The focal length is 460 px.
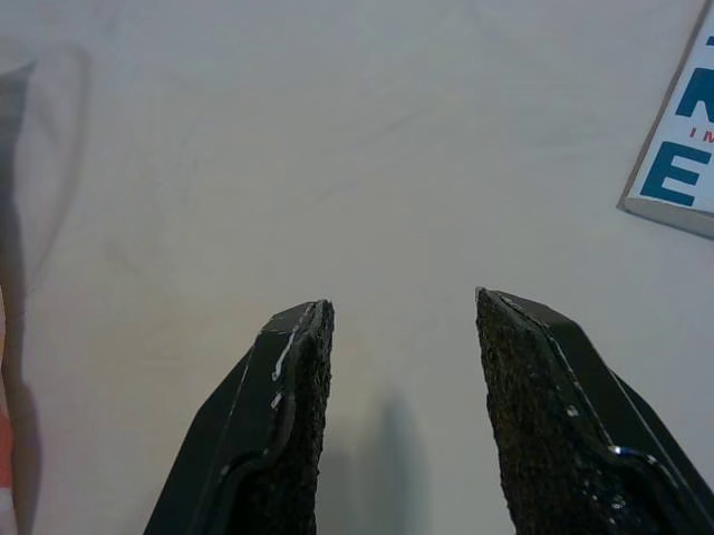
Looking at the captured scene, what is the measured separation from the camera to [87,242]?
0.968 feet

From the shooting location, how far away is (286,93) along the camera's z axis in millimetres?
326

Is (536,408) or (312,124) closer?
(536,408)

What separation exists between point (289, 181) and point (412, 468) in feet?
0.592

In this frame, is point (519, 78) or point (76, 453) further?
point (519, 78)

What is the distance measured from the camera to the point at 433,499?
185mm

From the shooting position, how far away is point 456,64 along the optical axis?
30.6 cm

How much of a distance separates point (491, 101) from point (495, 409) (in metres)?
0.238

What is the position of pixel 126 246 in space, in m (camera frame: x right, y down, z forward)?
(-0.148, -0.014, 0.286)

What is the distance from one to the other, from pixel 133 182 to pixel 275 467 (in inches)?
11.87

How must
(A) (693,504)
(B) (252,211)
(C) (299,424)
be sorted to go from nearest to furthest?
(A) (693,504) < (C) (299,424) < (B) (252,211)

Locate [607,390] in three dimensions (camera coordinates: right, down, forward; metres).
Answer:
(0.035, 0.017, 0.065)

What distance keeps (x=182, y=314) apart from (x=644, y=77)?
302mm

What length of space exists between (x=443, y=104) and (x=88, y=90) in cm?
29.3

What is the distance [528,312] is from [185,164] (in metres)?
0.283

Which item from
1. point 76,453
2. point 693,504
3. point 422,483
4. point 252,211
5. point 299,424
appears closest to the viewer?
point 693,504

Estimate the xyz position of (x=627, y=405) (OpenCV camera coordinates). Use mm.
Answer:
(37, 19, 63)

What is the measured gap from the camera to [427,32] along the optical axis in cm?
32.8

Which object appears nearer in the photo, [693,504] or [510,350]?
[693,504]

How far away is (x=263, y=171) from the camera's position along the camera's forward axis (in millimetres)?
294

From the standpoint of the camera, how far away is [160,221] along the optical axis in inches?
11.45

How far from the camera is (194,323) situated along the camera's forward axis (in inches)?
9.84

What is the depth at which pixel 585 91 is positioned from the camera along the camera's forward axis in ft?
0.891
